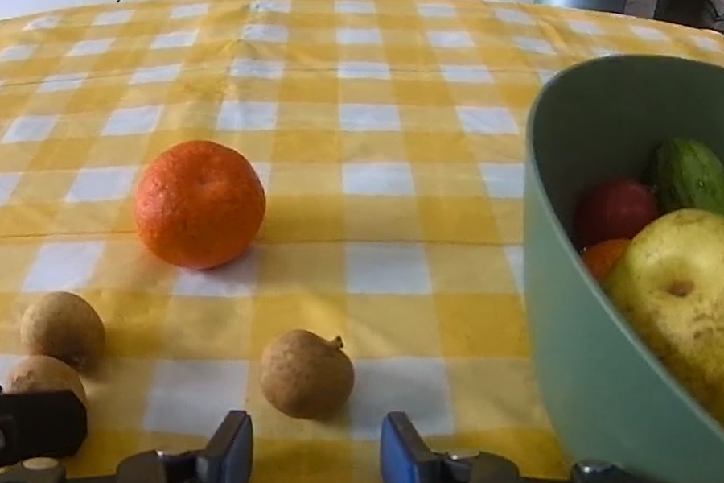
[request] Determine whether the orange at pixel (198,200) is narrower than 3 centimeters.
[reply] no
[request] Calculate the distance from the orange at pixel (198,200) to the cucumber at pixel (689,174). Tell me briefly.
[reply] Roughly 17.4 centimeters in a straight line.
